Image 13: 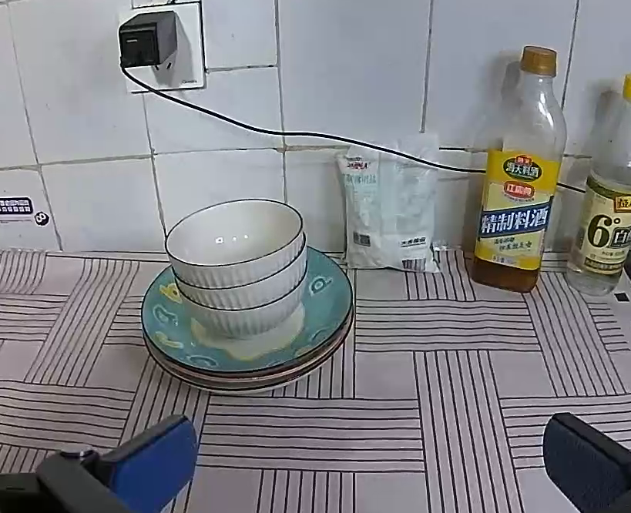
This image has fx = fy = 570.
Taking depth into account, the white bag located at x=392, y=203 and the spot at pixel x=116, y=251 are 0.348 m apart.
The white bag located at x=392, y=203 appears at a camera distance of 0.588 m.
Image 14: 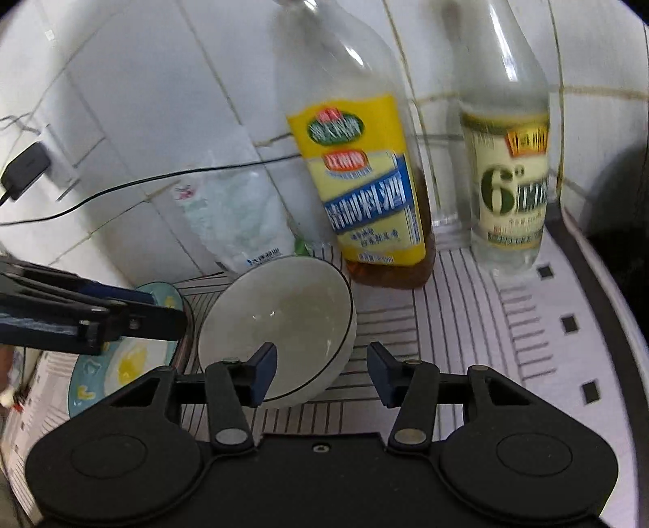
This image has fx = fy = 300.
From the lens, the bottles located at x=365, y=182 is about 0.182 m away.
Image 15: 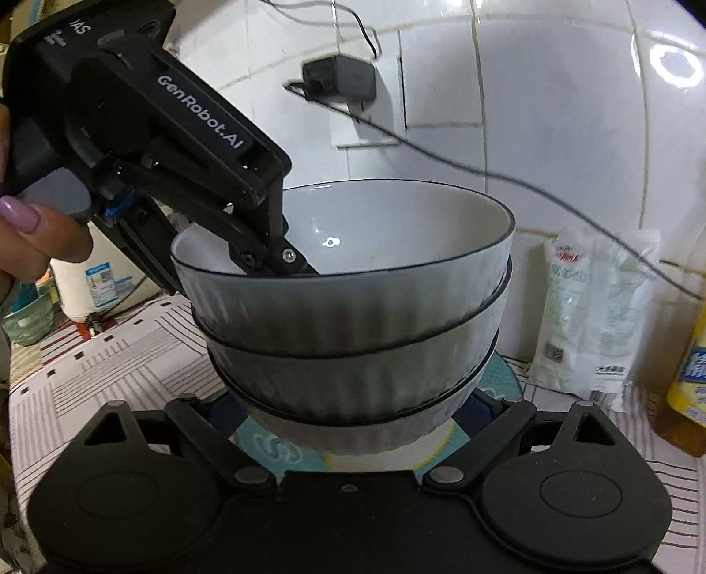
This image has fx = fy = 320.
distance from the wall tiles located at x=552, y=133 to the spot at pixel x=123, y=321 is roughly 0.615 m
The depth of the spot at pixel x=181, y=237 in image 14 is 0.325 m.
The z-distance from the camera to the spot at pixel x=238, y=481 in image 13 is 0.417 m.
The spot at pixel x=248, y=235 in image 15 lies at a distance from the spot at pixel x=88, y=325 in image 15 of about 0.500 m.
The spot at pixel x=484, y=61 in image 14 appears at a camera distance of 0.112 m.
